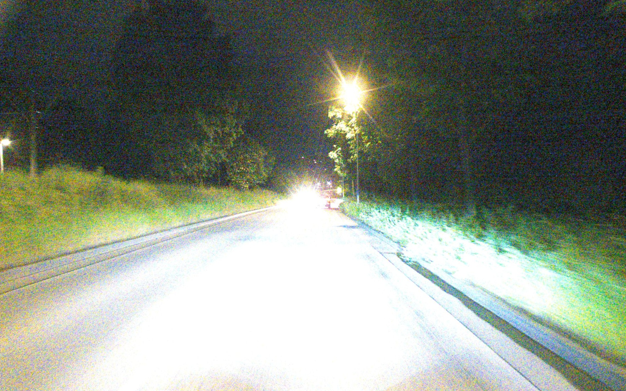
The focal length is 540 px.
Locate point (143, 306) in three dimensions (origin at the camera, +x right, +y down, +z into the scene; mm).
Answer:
(-2305, 1436, 7415)

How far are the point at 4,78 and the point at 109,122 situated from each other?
71.7 feet

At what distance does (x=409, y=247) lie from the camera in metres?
11.9

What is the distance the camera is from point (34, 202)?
15211mm

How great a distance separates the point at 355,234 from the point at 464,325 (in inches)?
548

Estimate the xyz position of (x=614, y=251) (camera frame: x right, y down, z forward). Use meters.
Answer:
(4.74, 0.84, 8.47)

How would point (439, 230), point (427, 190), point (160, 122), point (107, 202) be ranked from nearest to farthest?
point (439, 230)
point (107, 202)
point (160, 122)
point (427, 190)

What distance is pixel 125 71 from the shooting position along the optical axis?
109 feet

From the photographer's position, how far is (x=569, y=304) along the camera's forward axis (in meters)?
5.43

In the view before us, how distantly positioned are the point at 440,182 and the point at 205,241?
32.6m

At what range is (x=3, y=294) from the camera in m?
8.20

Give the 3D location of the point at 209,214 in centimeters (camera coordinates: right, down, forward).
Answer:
(-537, 94, 2829)

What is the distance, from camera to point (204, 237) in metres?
19.1

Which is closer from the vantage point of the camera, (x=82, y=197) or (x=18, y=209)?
(x=18, y=209)

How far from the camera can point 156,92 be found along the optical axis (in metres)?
30.9

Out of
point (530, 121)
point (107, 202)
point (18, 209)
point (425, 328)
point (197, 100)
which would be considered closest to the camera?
point (425, 328)

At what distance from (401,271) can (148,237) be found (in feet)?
31.6

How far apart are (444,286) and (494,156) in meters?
19.8

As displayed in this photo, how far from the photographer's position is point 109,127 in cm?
6709

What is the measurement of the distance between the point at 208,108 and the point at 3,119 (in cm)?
2206

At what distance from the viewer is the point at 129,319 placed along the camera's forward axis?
21.7 ft

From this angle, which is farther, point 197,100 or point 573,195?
point 197,100

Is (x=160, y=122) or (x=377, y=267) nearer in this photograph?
(x=377, y=267)
